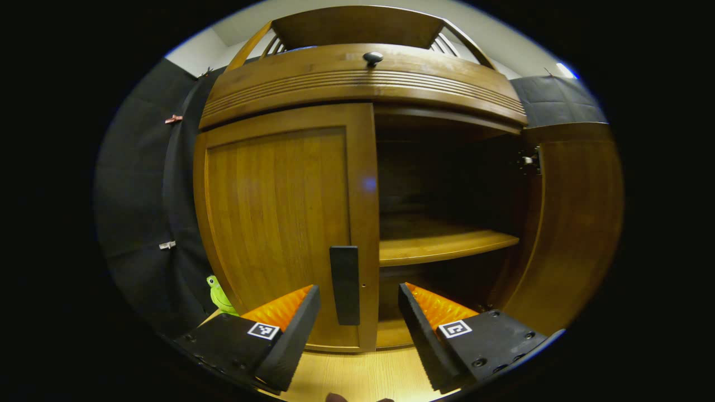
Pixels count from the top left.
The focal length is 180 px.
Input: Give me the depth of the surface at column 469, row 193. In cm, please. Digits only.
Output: 38.9
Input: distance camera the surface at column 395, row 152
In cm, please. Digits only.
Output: 54.8
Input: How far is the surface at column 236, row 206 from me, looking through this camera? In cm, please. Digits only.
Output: 20.6
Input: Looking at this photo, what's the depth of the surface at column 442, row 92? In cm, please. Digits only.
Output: 17.7
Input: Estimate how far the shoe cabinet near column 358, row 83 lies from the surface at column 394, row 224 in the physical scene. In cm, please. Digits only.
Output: 34.0
